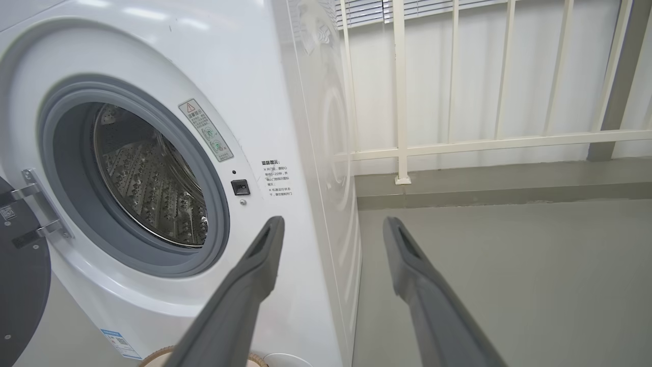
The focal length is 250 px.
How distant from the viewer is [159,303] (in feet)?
1.576

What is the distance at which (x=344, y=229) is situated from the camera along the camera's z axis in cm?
52.7

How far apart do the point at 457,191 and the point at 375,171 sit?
1.332 feet

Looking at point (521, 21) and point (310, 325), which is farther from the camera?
point (521, 21)

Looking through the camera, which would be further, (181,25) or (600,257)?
(600,257)

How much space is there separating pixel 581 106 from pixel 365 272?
1.122 meters

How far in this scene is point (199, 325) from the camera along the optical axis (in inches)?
2.46

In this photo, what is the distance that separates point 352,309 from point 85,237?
1.804 feet

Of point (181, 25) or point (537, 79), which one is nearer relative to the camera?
point (181, 25)

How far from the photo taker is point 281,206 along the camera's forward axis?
0.310 m

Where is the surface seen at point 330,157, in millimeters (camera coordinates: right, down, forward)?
(10, -74, 414)

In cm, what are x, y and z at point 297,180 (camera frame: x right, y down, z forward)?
(-3.1, -2.5, 29.0)

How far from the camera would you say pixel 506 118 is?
1.055 m

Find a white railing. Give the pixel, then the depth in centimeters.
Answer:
(458, 147), 112.1 centimeters

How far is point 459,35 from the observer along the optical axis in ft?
3.176

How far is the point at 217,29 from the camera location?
23.5 centimetres

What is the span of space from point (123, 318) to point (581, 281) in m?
1.116

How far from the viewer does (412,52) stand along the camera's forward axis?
1.047 meters
